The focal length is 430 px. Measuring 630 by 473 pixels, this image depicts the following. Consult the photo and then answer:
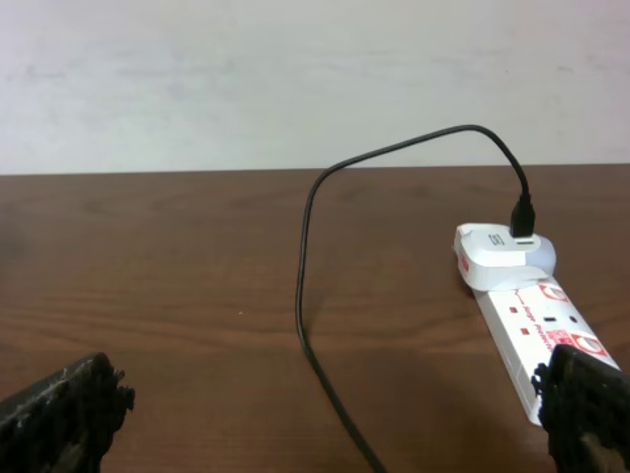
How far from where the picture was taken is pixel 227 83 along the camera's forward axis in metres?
0.56

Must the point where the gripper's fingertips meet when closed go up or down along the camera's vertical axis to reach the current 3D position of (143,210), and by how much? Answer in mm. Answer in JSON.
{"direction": "up", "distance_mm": 66}

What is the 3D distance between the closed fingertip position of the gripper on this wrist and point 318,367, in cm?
21.5

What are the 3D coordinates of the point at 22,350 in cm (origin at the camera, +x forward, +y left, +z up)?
(33.7, 23.1, -9.0)

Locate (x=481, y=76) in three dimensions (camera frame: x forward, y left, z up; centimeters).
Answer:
(54.7, -21.6, 20.7)

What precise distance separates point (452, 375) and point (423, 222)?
0.20 meters

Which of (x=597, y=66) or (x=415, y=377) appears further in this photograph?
(x=597, y=66)

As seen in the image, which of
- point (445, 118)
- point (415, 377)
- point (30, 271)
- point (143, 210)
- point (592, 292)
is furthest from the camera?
point (445, 118)

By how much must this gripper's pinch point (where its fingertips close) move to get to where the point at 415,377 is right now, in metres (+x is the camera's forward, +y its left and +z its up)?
(0.196, -0.068, -0.062)

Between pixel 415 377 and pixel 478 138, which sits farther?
pixel 478 138

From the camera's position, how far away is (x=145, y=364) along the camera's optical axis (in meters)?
0.32

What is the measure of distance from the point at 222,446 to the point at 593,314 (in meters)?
0.29

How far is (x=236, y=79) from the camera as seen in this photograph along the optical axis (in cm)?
56.0

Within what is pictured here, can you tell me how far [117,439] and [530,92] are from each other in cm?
59.2

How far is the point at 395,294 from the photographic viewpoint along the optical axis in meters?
0.37

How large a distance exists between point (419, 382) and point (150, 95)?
502mm

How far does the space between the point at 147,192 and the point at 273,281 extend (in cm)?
27.9

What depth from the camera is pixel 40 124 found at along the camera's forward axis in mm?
602

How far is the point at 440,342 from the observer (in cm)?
31.7

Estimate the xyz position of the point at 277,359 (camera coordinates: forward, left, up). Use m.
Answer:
(0.314, 0.027, -0.090)

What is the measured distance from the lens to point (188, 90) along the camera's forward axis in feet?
1.87

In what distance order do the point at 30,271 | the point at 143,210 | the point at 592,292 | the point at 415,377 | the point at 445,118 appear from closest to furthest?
the point at 415,377
the point at 592,292
the point at 30,271
the point at 143,210
the point at 445,118

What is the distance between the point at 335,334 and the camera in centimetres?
33.1

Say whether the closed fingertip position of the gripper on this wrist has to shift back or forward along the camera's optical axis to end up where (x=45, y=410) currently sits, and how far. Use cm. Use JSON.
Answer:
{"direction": "back", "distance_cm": 2.1}

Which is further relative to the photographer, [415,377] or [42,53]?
[42,53]

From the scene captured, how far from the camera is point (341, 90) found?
563mm

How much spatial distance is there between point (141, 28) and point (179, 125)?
0.416 feet
